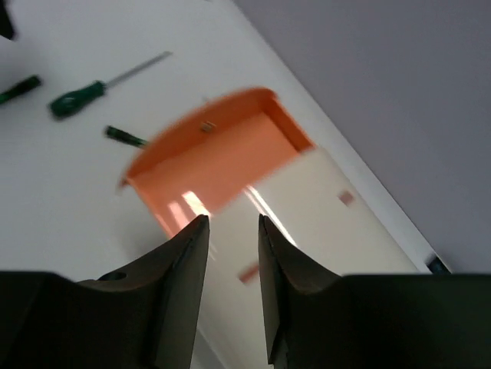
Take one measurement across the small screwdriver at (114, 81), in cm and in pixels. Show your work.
True span: about 24.7 cm
Edge pixels: (52, 112), (171, 53)
Span in pixels = sqrt((171 - 52)^2 + (112 - 53)^2) = 133 px
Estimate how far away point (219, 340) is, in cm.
26.4
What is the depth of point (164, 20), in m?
0.624
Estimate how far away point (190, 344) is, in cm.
10.6
